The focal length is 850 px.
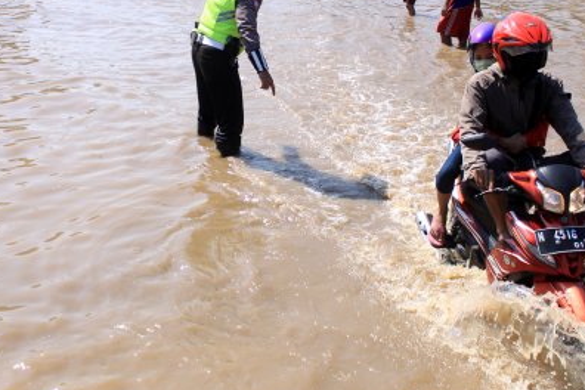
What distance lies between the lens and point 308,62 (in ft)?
32.9

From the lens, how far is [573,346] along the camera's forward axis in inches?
151

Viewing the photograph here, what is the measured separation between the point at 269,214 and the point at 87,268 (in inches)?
55.1

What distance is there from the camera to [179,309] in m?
4.50

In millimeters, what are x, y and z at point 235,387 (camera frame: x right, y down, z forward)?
(-258, 865, 3873)

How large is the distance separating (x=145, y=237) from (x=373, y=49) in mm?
6213

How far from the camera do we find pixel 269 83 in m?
5.98

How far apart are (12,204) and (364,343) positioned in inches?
105

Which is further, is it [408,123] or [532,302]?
[408,123]

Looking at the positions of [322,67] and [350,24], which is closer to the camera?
[322,67]

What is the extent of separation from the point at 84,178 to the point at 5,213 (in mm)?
803

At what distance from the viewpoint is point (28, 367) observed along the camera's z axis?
3902mm

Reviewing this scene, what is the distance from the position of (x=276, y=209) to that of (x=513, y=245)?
2144mm

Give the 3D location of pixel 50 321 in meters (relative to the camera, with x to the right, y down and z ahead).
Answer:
(-1.22, 0.64, 4.30)

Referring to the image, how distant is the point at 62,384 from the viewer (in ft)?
12.5

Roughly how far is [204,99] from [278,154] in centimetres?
75

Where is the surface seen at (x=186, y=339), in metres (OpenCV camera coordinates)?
(-0.52, 0.71, 4.22)

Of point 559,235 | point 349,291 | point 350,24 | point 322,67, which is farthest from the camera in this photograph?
point 350,24

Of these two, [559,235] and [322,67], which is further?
[322,67]

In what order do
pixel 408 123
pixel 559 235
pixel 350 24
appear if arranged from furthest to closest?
pixel 350 24 → pixel 408 123 → pixel 559 235

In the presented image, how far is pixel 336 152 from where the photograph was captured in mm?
7107

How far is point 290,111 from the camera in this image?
816 centimetres

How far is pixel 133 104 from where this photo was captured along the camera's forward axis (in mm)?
7906
